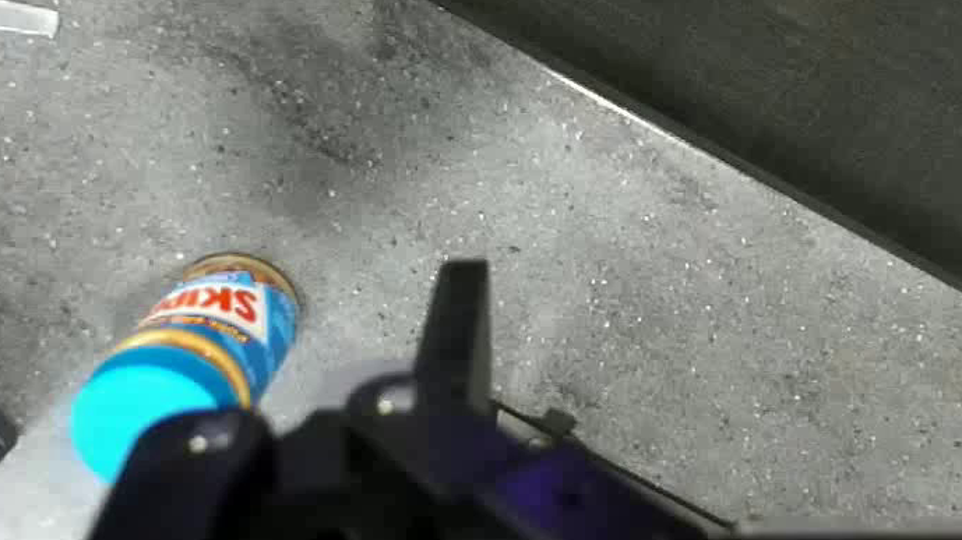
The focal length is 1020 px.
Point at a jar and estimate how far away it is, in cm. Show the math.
Position in the image: (229, 313)
Edges: (93, 474), (281, 271)
Size in the image = sqrt((281 - 93)**2 + (474 - 271)**2) = 277 px
Real size ~ 14.7 cm
Depth = focal length * real size / size in the image = 1020 * 14.7 / 277 = 54.1 cm
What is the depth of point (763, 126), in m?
1.568
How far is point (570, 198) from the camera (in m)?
0.571
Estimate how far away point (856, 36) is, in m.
1.519
